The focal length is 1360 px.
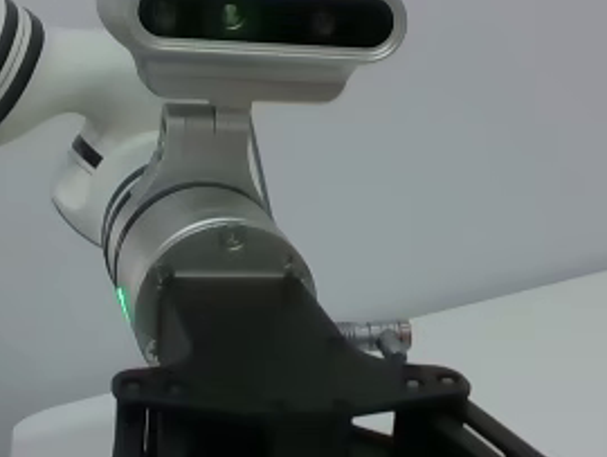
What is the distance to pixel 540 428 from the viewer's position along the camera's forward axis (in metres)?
0.655

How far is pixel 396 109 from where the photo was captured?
88.0cm

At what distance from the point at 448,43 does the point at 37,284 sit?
305mm

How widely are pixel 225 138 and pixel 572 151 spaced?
44.9 centimetres

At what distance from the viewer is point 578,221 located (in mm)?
913

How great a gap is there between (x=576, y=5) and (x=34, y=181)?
36.6 centimetres

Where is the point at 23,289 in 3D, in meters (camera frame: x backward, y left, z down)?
(-0.852, 0.176, 0.038)

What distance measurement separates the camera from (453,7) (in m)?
0.876

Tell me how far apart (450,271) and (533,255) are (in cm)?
5.7

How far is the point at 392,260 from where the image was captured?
89.5 centimetres

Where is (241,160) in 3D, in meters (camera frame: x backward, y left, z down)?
(-0.510, 0.023, -0.025)

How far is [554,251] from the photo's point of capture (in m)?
0.913

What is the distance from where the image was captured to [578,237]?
91.4 cm

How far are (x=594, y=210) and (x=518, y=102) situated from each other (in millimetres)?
90

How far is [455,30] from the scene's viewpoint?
87.9 centimetres

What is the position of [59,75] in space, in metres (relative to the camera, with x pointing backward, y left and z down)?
(-0.569, 0.102, -0.064)

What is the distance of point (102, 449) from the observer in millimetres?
744
